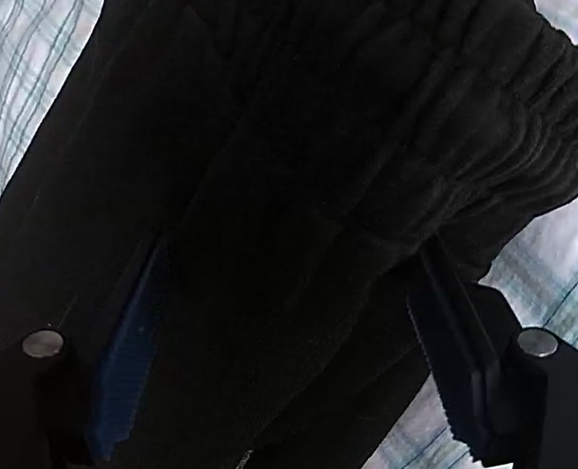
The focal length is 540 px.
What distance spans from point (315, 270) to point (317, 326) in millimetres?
13

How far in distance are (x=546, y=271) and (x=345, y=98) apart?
0.085 metres

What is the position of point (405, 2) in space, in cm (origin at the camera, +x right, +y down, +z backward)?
(2.0, -3.9, -8.5)

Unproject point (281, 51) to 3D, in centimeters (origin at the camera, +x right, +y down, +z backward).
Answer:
(-0.1, -3.5, -10.0)

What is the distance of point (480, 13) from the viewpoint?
0.080m

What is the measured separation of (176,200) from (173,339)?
3.3 cm

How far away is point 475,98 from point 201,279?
0.069 meters

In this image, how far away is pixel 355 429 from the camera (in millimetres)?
150

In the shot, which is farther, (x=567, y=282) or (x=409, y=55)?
(x=567, y=282)

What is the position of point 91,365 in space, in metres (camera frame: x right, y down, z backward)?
(-0.030, 0.021, -0.079)

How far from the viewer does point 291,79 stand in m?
0.100

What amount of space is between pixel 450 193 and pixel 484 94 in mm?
20

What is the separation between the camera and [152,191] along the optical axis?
5.12 inches

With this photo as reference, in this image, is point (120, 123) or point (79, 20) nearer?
point (120, 123)

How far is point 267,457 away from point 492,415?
0.329ft

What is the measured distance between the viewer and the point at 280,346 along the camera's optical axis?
4.64 inches

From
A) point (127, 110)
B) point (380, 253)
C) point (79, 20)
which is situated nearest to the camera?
point (380, 253)

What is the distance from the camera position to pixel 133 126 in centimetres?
12.9

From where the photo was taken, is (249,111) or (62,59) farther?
(62,59)

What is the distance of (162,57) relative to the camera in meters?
0.121

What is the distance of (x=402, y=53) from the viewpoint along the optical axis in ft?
0.284

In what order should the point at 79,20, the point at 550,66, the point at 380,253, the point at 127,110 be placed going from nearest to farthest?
1. the point at 550,66
2. the point at 380,253
3. the point at 127,110
4. the point at 79,20

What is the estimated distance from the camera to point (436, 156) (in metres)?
0.092
